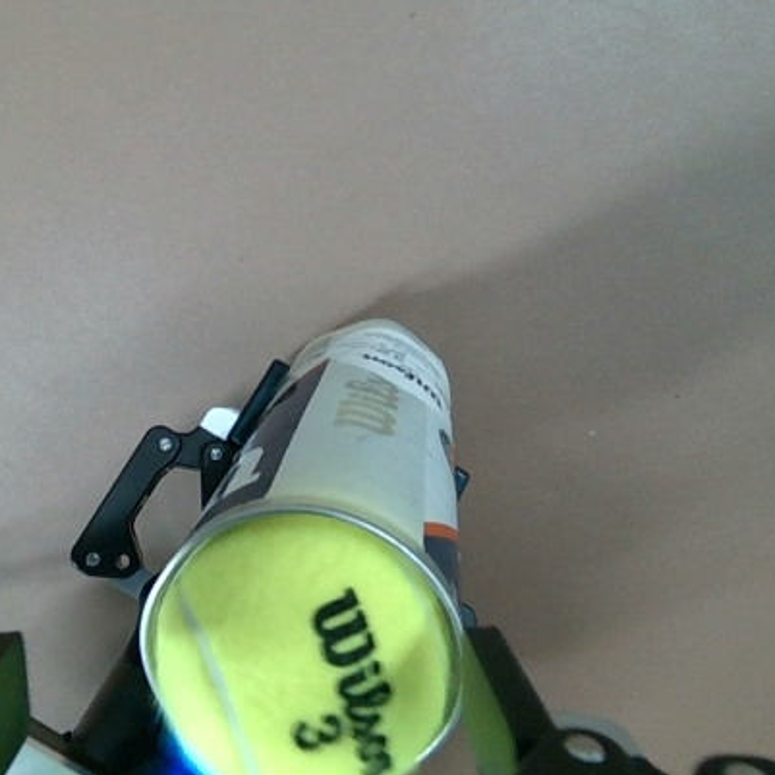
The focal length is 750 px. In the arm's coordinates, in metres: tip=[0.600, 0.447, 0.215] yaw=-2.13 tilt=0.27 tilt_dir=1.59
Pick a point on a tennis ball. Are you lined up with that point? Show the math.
Tennis ball: at (300, 646)
Where the gripper would land: (245, 642)
Offset right in the picture: about 0.013 m
Offset up in the picture: about 0.002 m
Picture right, in the arm's axes = (cos(yaw), sin(yaw)) = (cos(-2.13), sin(-2.13)) = (-0.531, -0.848)
Picture up, in the arm's axes = (-sin(yaw), cos(yaw)) = (0.848, -0.531)
Move = offset right * picture right + offset up * picture up = 0.013 * (-0.531, -0.848) + 0.002 * (0.848, -0.531) = (-0.005, -0.012) m
New position = tip + move = (0.600, 0.447) + (-0.005, -0.012) = (0.595, 0.435) m
Distance to move = sqrt((-0.005)^2 + (-0.012)^2) = 0.013 m
Lined up (within 0.02 m)? 0.013 < 0.02, so yes
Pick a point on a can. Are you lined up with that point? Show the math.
Can: at (352, 443)
Where the gripper would land: (245, 642)
Offset right in the picture: about 0.017 m
Offset up in the picture: about 0.032 m
Picture right, in the arm's axes = (cos(yaw), sin(yaw)) = (cos(-2.13), sin(-2.13)) = (-0.531, -0.848)
Picture up, in the arm's axes = (-sin(yaw), cos(yaw)) = (0.848, -0.531)
Move = offset right * picture right + offset up * picture up = 0.017 * (-0.531, -0.848) + 0.032 * (0.848, -0.531) = (0.018, -0.031) m
New position = tip + move = (0.600, 0.447) + (0.018, -0.031) = (0.618, 0.416) m
Distance to move = sqrt(0.018^2 + (-0.031)^2) = 0.036 m
Lined up (within 0.02 m)? 0.036 >= 0.02, so no
